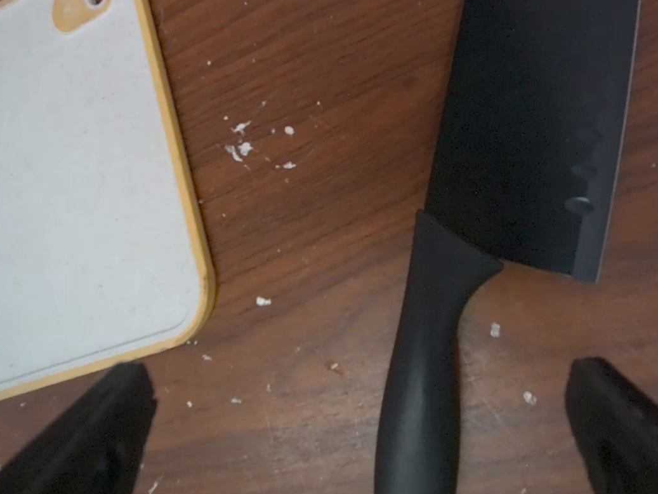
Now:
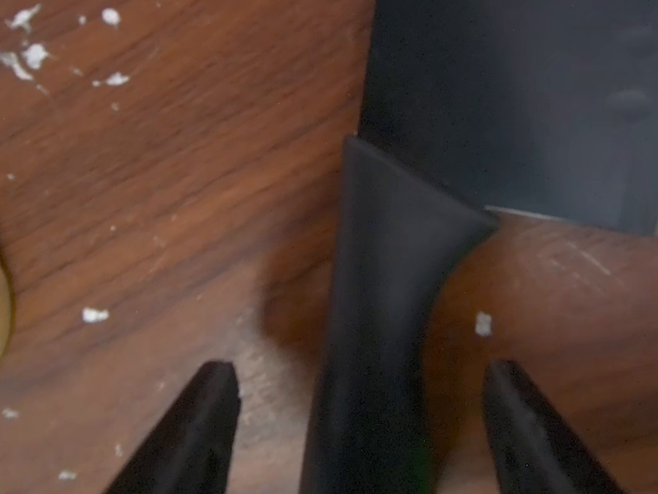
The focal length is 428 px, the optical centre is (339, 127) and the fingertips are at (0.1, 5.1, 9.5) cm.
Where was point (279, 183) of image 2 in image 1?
[376, 233]
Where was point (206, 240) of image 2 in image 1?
[331, 263]
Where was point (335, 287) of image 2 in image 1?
[407, 299]
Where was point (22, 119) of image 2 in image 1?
[234, 183]
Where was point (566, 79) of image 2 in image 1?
[544, 186]
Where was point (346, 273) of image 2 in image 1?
[413, 290]
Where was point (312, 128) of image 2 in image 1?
[397, 202]
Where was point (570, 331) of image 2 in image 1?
[548, 340]
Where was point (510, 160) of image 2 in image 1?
[510, 230]
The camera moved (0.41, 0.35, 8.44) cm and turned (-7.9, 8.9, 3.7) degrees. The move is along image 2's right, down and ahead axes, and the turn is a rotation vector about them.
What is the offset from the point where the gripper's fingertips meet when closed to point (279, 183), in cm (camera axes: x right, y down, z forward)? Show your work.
Same point in image 1: (376, 233)
Lens distortion: small
Without the rotation = (376, 233) rotated by (7.9, -8.9, -3.7) degrees = (314, 171)
Disparity in x = 314 - 279 = 35 px
Pixels from centre = 314 - 339 = -25 px
Depth = (focal length * move right - pixels from centre * move ahead) / disparity = (428 * 0.41 - (-25) * 8.44) / 35 = (175.48 - (-211)) / 35 = 386.48 / 35 = 11.0 cm
Right of the camera = (x - centre x) * depth / focal length = (279 - 339) * 11.0 / 428 = -1.5 cm
Down from the camera = (y - centre y) * depth / focal length = (183 - 127) * 11.0 / 428 = 1.4 cm
Offset = (right, down, depth) - fingertips = (-1.5, 1.4, 11.0) - (0.1, 5.1, 9.5) = (-1.6, -3.7, 1.5) cm
Would the fingertips close on that exact spot? no
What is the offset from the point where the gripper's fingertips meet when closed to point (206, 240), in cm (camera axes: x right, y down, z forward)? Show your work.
Same point in image 1: (331, 263)
Lens distortion: small
Without the rotation = (331, 263) rotated by (7.9, -8.9, -3.7) degrees = (272, 204)
Disparity in x = 272 - 206 = 66 px
Pixels from centre = 272 - 339 = -67 px
Depth = (focal length * move right - pixels from centre * move ahead) / disparity = (428 * 0.41 - (-67) * 8.44) / 66 = (175.48 - (-565.48)) / 66 = 740.96 / 66 = 11.2 cm
Right of the camera ≈ -3.5 cm
Down from the camera ≈ 2.8 cm
Offset = (right, down, depth) - fingertips = (-3.5, 2.8, 11.2) - (0.1, 5.1, 9.5) = (-3.6, -2.3, 1.7) cm
Would the fingertips close on that exact spot? no
